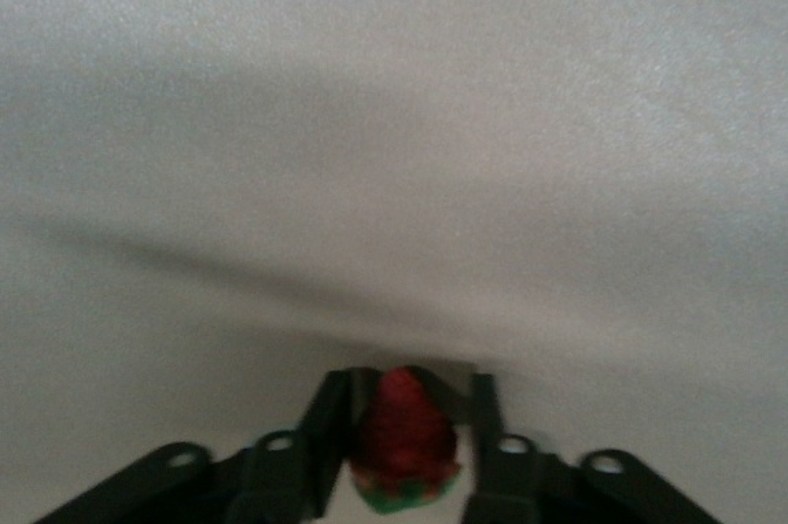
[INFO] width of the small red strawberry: 2.9 cm.
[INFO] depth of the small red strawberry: 13.9 cm.
